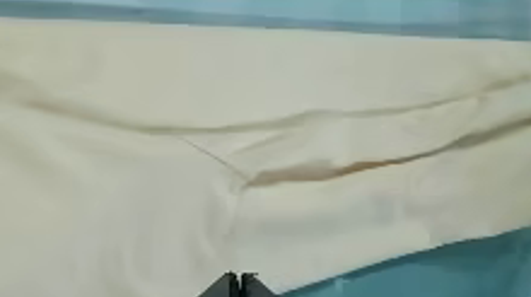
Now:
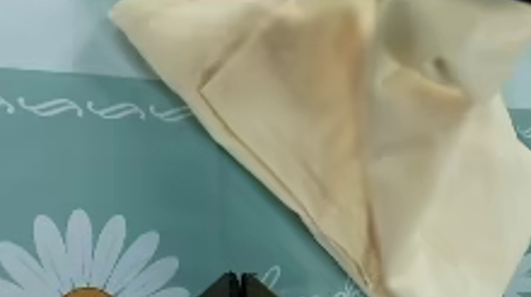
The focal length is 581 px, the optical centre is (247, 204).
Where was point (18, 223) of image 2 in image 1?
out of view
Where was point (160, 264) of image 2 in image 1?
out of view
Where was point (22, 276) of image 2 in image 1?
out of view
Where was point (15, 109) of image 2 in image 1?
out of view
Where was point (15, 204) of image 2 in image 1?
out of view
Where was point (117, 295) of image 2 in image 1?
out of view
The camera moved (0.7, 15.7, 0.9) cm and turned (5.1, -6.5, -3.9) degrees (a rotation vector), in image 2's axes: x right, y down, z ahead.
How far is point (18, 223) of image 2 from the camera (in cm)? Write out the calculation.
Same point in image 1: out of view, so can't triangulate
Depth by eye ≈ 29.3 cm
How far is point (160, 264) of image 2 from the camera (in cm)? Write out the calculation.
Same point in image 1: out of view, so can't triangulate
Depth by eye ≈ 32.9 cm
